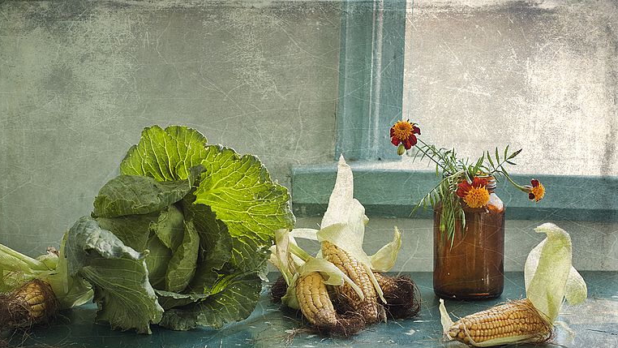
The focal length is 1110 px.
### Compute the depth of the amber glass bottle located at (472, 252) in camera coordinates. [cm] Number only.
155.5

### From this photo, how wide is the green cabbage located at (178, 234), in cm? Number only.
26.9

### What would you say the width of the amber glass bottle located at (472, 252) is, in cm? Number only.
10.0

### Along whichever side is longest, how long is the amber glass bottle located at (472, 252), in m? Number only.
0.173

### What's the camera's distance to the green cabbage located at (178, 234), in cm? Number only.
138.9

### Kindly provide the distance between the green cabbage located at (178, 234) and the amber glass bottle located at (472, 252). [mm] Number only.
432

